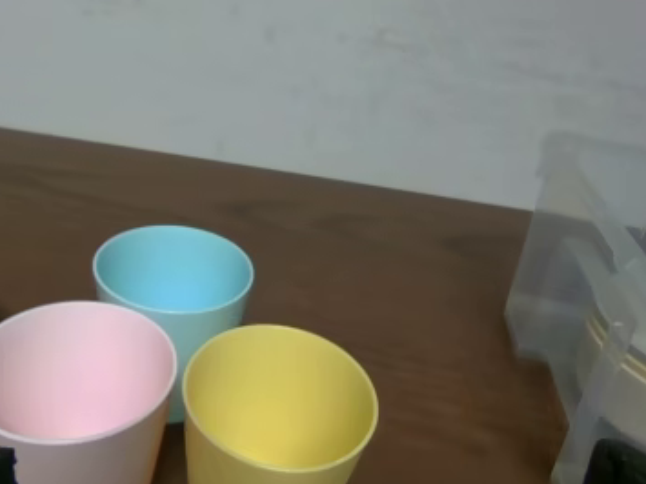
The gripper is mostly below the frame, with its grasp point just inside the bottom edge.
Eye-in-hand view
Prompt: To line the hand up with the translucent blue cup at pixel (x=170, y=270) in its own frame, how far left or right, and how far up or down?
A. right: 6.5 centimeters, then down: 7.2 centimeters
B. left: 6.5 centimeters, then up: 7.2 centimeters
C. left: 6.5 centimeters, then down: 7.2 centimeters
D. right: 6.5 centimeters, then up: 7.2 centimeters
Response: C.

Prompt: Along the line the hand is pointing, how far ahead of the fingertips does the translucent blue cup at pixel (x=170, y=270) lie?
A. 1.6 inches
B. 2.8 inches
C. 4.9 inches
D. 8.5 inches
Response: D.

